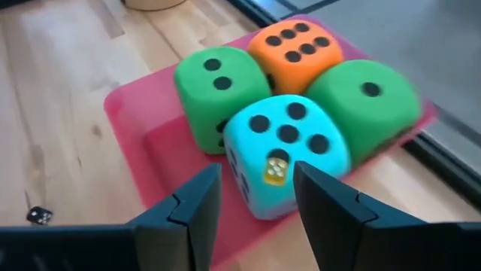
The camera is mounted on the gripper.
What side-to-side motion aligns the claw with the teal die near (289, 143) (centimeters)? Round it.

3cm to the right

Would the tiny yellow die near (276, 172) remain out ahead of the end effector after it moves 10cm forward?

no

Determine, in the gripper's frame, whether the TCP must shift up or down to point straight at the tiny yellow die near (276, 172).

down

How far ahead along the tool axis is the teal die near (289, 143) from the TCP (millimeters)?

71mm

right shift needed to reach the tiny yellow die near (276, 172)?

yes

